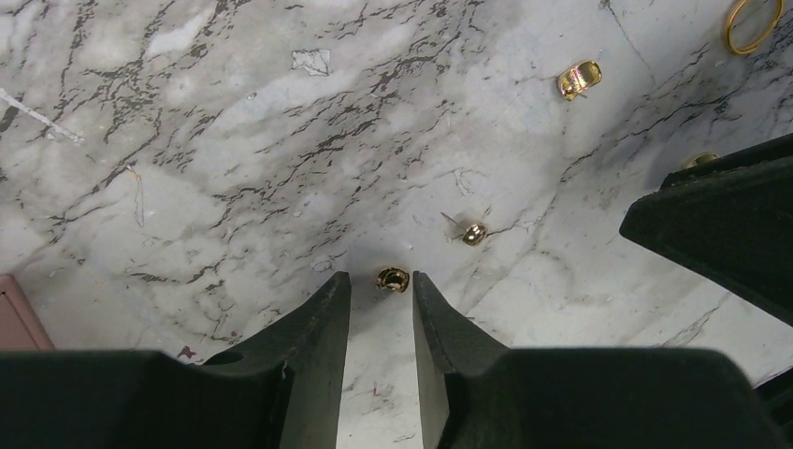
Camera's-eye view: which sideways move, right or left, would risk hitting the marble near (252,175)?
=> left
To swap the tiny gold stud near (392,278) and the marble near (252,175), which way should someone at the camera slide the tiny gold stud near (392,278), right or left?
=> left
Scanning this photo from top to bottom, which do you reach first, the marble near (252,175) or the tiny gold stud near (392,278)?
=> the marble
